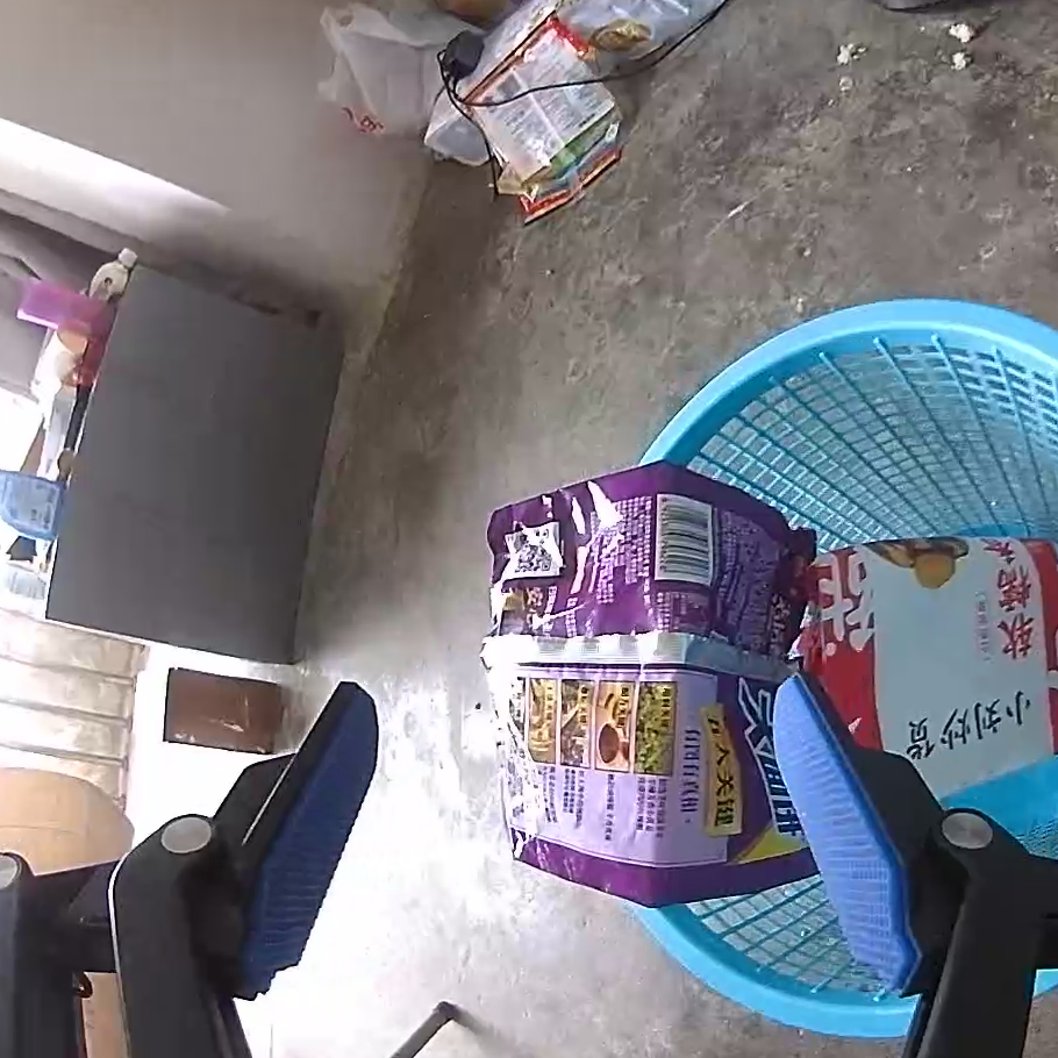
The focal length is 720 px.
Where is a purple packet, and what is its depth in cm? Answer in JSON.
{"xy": [645, 787], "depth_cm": 25.4}
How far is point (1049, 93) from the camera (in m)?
0.370
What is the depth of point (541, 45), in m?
0.748
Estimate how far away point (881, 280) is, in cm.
46.0
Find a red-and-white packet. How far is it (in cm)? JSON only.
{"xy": [942, 650], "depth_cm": 28.5}
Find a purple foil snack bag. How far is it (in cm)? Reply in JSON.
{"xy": [651, 545], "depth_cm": 27.7}
